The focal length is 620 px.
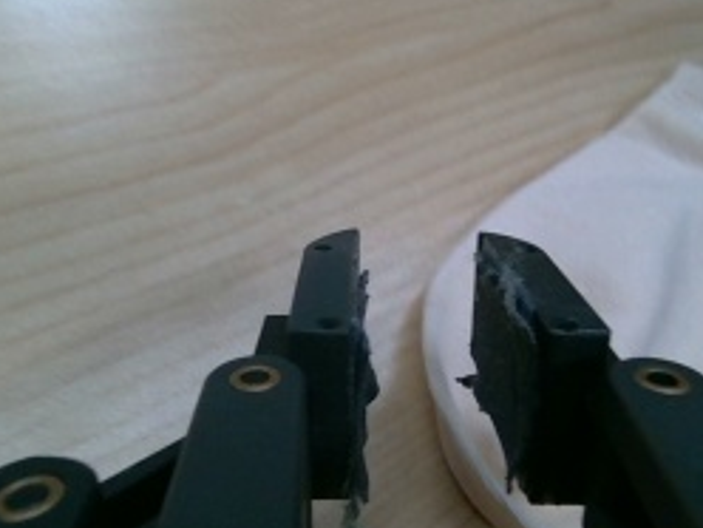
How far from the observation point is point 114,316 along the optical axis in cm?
11.1

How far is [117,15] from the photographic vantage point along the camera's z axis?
152 mm

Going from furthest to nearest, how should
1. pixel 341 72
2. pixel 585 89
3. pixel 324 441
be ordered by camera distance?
pixel 585 89
pixel 341 72
pixel 324 441

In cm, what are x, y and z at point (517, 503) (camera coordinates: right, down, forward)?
(3.0, 4.3, 10.9)

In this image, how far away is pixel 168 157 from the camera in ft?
0.436

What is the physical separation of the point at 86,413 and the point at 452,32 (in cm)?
14.6

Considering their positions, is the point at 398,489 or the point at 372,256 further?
the point at 372,256

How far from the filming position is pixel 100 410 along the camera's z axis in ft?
0.334

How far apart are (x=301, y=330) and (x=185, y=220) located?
71 millimetres

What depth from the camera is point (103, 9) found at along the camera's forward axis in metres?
0.151

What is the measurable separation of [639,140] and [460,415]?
11.3 cm

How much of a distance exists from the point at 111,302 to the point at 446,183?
8.2cm

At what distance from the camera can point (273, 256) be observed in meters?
0.127

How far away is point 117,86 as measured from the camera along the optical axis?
14.0 cm

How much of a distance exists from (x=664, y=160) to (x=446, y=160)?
2.77 inches

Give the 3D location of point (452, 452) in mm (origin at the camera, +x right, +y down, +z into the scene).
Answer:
(19, 35, 112)

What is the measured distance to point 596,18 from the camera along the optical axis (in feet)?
0.703

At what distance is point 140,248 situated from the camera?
120 mm

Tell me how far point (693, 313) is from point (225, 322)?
0.110 m

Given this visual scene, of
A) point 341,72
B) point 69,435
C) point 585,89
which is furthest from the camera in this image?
point 585,89

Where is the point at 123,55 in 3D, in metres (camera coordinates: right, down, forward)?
(-0.053, -0.049, 0.145)

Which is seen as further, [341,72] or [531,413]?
[341,72]

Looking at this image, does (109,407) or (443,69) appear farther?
(443,69)
